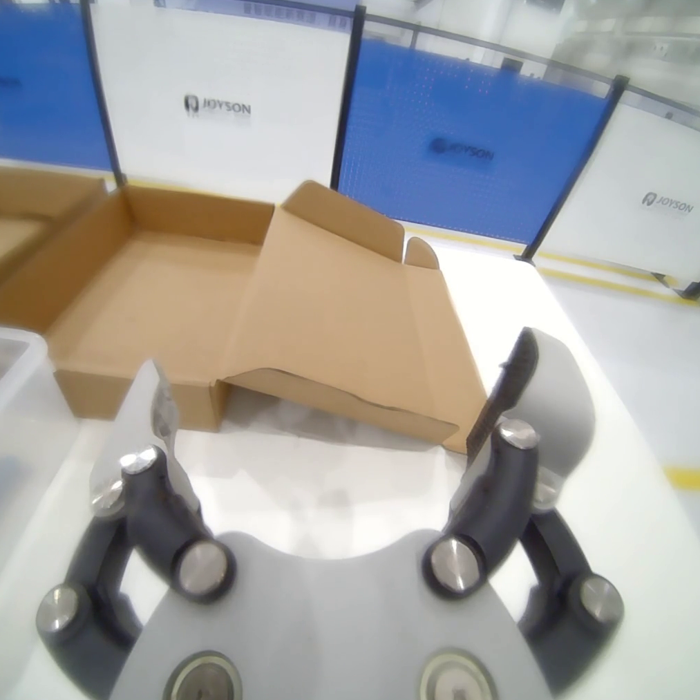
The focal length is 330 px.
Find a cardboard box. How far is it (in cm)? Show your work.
Location: (298, 301)
Endpoints: (2, 284), (458, 322)
Size in pixels = √((458 - 2)² + (322 - 284)²) = 458 px
Actual size ≈ 49.1 cm
Depth = focal length · actual size / size in pixels = 330 · 49.1 / 458 = 35.4 cm
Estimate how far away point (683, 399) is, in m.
1.75
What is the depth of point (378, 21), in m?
1.64
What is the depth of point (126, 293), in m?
0.39
